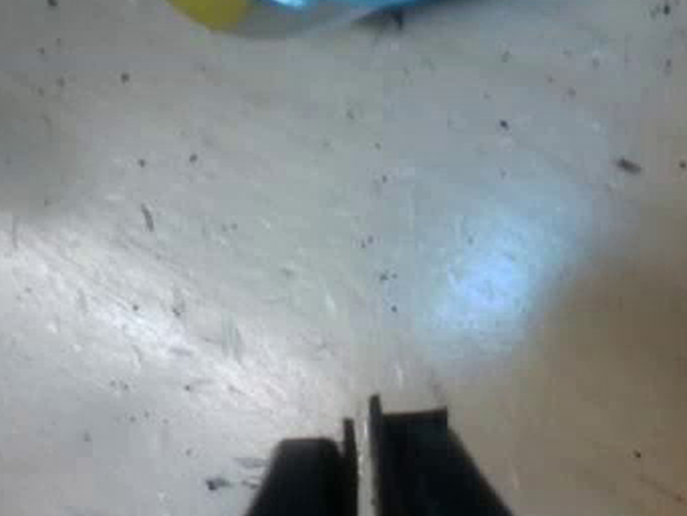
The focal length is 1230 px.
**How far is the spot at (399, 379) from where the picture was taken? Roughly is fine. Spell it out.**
two hundred forty-three millimetres

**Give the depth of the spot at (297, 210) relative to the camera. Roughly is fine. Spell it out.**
two hundred forty-six millimetres

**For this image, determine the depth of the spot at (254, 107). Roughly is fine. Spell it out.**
two hundred forty-seven millimetres

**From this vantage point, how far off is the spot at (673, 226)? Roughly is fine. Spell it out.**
two hundred twenty-nine millimetres

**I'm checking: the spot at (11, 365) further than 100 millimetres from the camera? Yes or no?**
yes

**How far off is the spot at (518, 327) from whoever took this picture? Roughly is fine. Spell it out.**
two hundred thirty-seven millimetres

